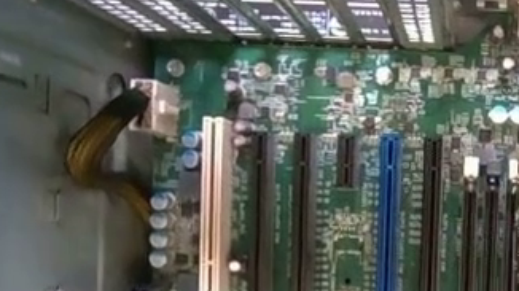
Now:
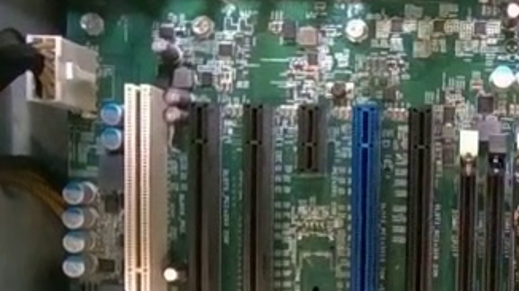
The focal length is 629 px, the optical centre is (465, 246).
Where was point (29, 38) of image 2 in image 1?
[133, 82]
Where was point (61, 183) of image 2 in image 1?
[149, 193]
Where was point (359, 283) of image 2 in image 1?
[383, 276]
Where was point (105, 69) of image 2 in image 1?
[185, 103]
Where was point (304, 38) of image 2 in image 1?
[343, 81]
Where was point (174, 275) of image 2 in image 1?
[237, 267]
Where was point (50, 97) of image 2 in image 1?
[146, 127]
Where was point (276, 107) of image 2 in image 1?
[319, 135]
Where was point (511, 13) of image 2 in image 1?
[506, 65]
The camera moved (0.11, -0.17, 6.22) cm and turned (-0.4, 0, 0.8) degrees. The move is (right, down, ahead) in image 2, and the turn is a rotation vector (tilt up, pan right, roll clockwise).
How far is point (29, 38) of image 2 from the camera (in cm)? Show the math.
Match in image 1: (133, 82)
Lens distortion: too large to triangulate
Depth by eye: about 20.8 cm
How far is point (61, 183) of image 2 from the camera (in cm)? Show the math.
Match in image 1: (149, 193)
Lens distortion: too large to triangulate
Depth by eye: about 23.3 cm
